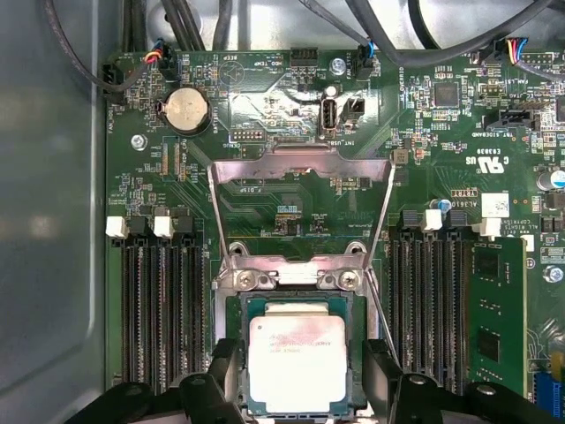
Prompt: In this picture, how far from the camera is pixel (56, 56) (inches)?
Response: Roughly 5.2 inches.

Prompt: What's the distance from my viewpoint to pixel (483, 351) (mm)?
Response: Roughly 147 millimetres.

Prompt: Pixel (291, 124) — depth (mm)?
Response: Roughly 165 millimetres.

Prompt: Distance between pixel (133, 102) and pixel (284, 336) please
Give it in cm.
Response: Roughly 13.0 centimetres.

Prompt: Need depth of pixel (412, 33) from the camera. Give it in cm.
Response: Roughly 17.8 centimetres.

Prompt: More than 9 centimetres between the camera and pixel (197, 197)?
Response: Yes.

